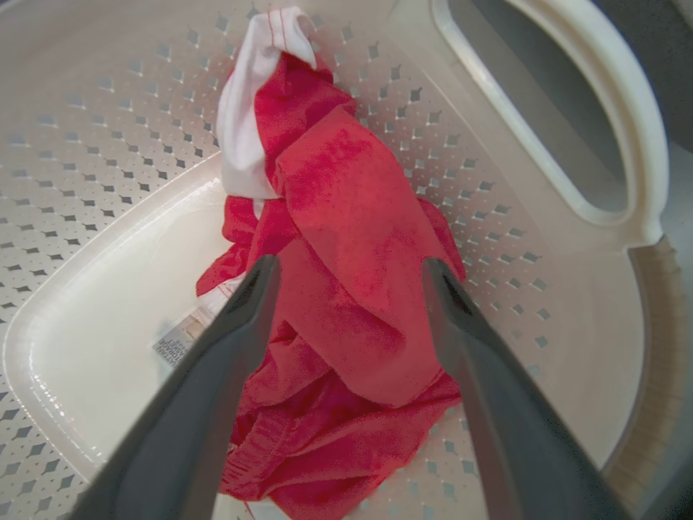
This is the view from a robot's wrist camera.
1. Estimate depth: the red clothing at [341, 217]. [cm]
Approx. 14 cm.
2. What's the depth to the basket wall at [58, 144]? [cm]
Approx. 13 cm.
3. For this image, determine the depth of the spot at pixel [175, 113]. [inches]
Approx. 6 in.
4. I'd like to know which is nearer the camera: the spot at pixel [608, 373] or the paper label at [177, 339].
The spot at pixel [608, 373].
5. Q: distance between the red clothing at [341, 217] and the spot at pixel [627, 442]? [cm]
Approx. 13 cm.
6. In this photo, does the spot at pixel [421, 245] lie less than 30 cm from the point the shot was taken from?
Yep.
